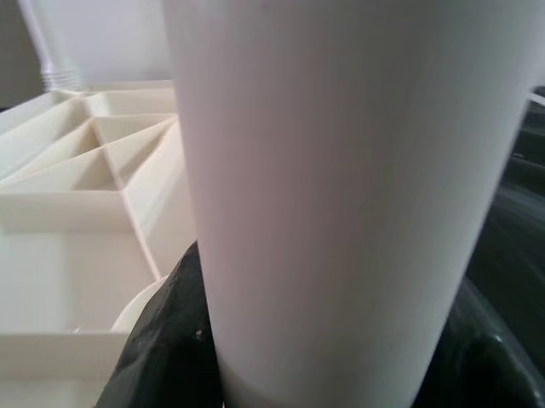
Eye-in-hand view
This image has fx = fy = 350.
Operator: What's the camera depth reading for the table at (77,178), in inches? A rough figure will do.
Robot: 11 inches.
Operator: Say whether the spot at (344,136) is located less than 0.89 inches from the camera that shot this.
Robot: No.
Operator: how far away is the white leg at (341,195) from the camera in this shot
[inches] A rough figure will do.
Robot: 2 inches.
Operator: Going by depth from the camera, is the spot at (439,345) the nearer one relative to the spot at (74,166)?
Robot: Yes.
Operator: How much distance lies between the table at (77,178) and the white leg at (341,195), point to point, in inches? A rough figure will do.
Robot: 11 inches.
